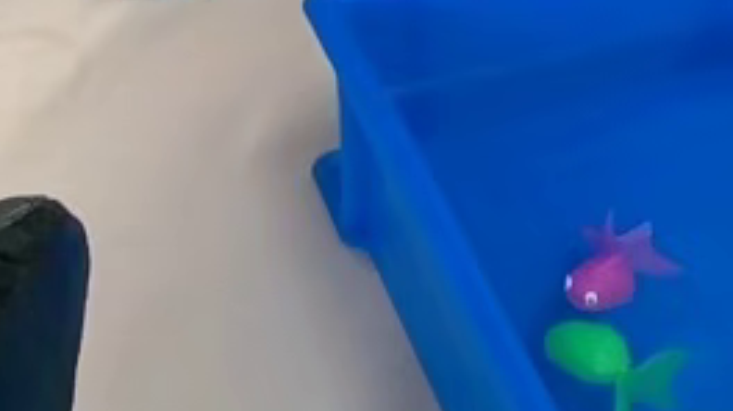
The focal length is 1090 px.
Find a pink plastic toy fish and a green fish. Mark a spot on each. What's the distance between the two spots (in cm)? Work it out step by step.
Pink plastic toy fish: at (601, 281), depth ≈ 32.7 cm
Green fish: at (590, 351), depth ≈ 30.6 cm
Gap in the image plane ≈ 1.8 cm
Depth gap = 32.7 − 30.6 = 2.1 cm
Straight-line distance = √(gap in the image plane² + depth gap²) = √(1.8² + 2.1²) = 2.8 cm
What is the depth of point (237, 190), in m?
0.366
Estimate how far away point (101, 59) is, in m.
0.416
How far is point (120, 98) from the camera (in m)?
0.400
